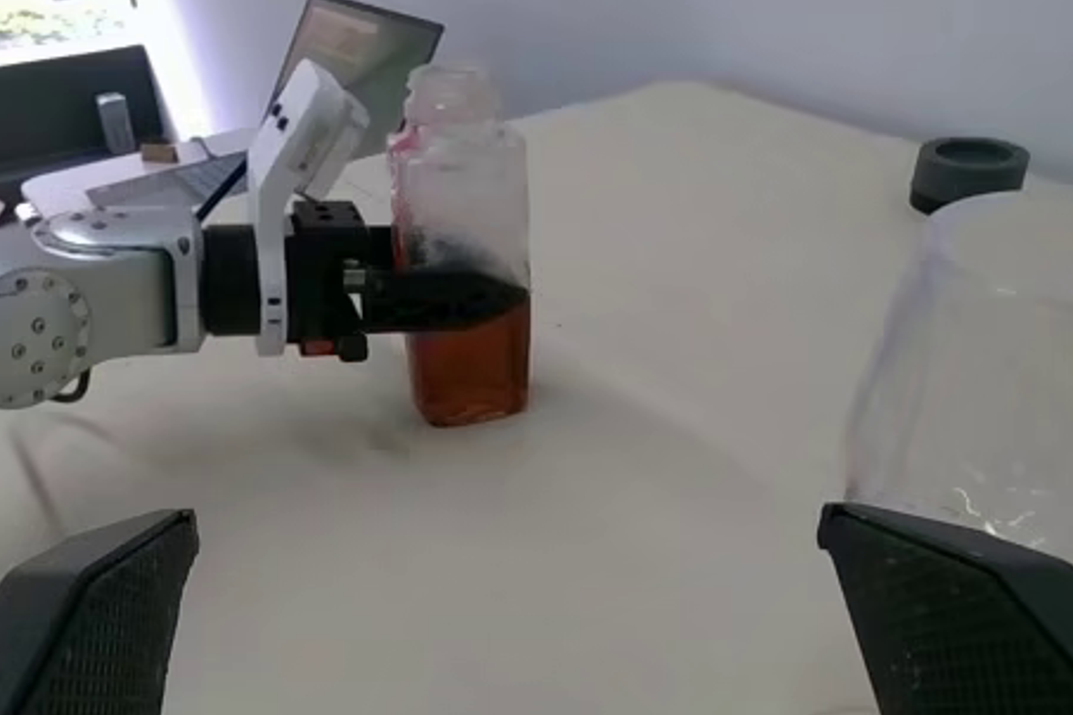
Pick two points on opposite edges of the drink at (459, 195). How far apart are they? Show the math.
Actual size: about 15.7 cm
Opposite edges: (450, 70), (478, 421)
Size in the image = sqrt((478 - 450)^2 + (421 - 70)^2) = 352 px
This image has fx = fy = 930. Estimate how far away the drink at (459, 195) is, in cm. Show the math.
Depth = focal length * actual size / size in the image = 930 * 15.7 / 352 = 41.5 cm
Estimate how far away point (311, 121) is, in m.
0.36
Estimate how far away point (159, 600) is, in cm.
9.1
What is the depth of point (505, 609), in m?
0.35
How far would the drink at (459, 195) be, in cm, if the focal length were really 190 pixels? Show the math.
Depth = focal length * actual size / size in the image = 190 * 15.7 / 352 = 8.5 cm
